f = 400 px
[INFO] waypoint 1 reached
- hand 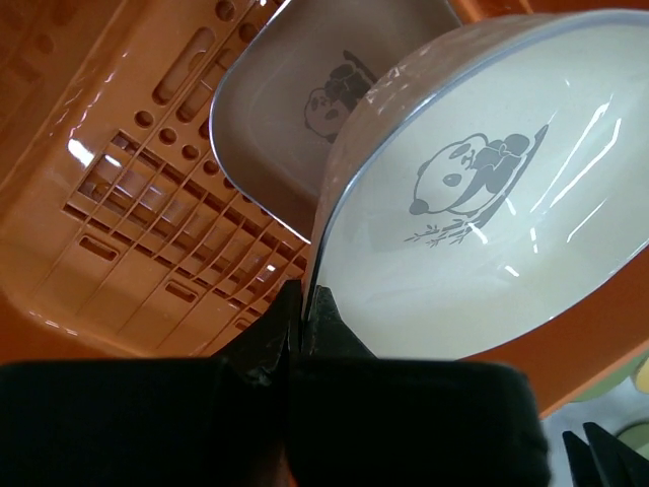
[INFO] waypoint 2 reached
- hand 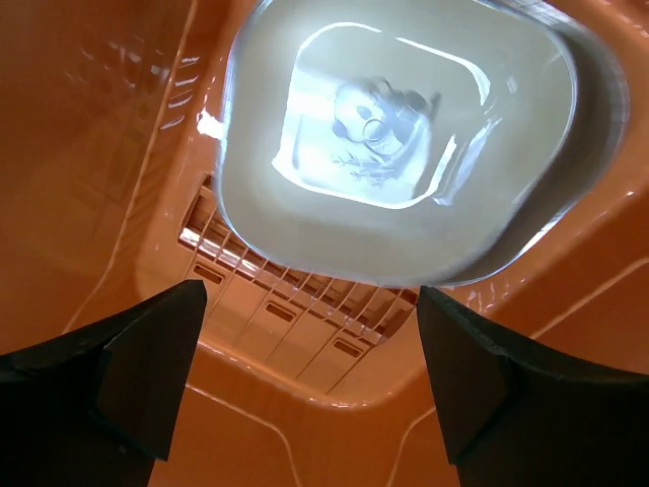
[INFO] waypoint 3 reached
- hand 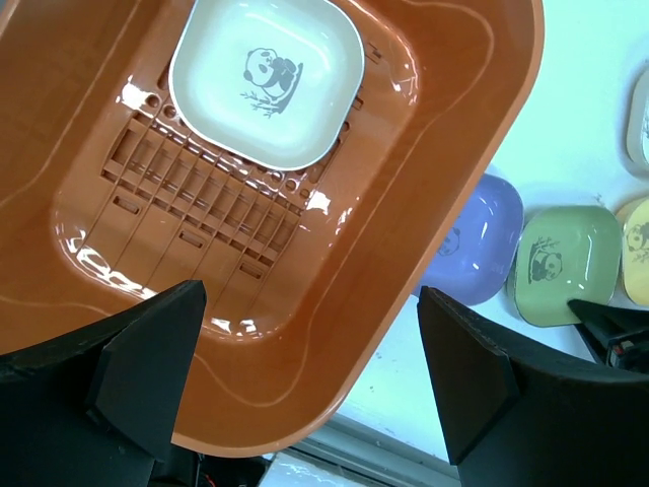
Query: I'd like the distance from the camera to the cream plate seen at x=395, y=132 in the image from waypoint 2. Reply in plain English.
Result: Approximately 22.2cm.
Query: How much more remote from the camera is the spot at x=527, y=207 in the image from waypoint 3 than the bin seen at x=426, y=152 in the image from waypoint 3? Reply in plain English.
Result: About 13.6cm further away.
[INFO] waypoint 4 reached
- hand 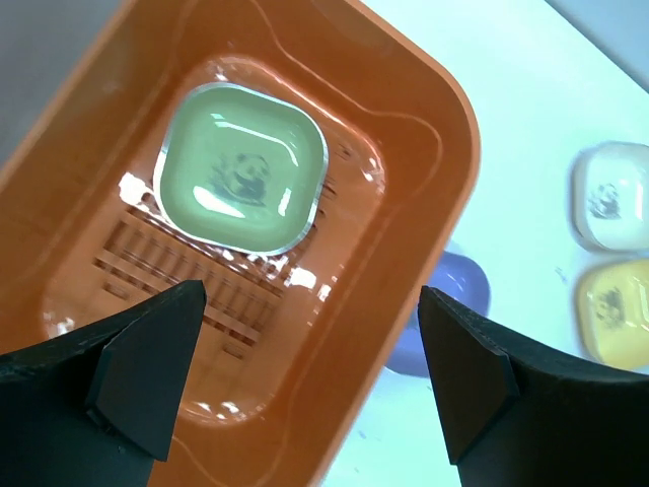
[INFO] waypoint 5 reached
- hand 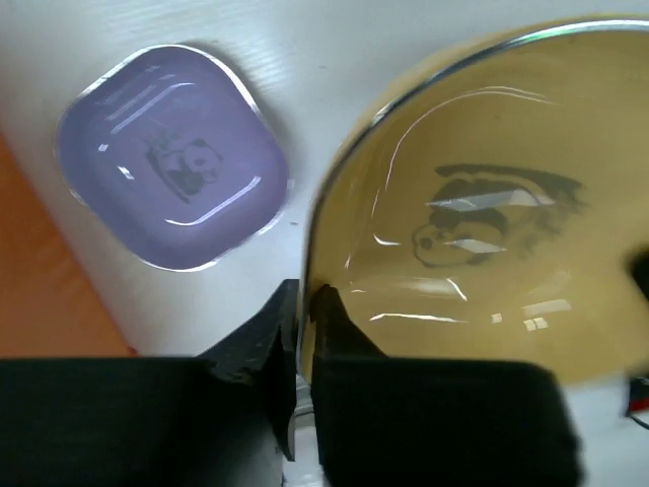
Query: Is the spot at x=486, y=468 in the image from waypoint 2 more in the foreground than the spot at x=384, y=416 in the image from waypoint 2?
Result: Yes
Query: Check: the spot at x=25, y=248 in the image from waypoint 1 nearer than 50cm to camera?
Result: Yes
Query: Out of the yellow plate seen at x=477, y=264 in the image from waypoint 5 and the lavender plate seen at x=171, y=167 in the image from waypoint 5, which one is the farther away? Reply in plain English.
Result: The lavender plate, by depth.
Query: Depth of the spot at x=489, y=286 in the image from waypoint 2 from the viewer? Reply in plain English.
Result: That's 27.5cm.
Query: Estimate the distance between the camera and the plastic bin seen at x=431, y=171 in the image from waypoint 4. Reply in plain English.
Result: Its depth is about 36.0cm.
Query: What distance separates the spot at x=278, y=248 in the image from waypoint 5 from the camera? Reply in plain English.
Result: Somewhere near 35.0cm.
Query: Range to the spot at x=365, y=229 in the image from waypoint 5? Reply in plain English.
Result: 16.5cm from the camera.
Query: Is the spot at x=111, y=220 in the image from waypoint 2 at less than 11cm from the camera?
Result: No
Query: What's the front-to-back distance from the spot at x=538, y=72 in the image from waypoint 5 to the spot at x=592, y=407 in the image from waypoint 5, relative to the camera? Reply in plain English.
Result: 33.6cm more distance.
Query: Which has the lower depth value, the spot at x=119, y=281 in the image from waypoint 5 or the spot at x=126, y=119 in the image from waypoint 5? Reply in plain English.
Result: Closer: the spot at x=126, y=119 in the image from waypoint 5
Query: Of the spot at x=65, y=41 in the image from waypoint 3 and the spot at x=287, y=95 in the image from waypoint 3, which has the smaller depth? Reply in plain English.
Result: The spot at x=65, y=41 in the image from waypoint 3 is in front.
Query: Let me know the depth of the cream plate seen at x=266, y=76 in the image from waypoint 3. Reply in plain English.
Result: Roughly 34.6cm.
